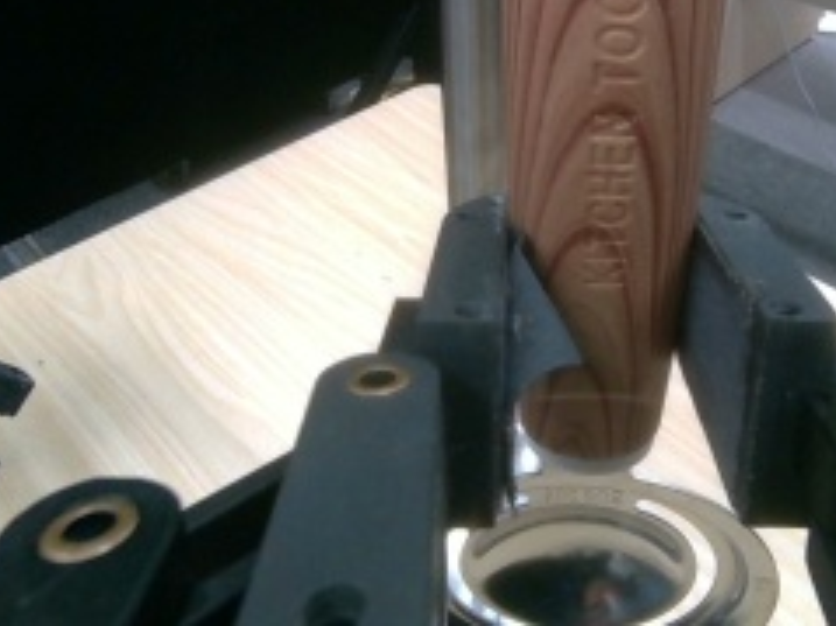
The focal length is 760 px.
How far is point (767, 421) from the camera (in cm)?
7.7
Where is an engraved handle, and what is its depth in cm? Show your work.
Location: (624, 82)
Opposite edges: (508, 127), (704, 127)
Apparent size = 704 - 508 = 196 px
Real size ≈ 2.3 cm
Depth = focal length · real size / apparent size = 760 · 2.3 / 196 = 8.9 cm
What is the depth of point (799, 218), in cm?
171.3
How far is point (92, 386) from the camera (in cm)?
44.9
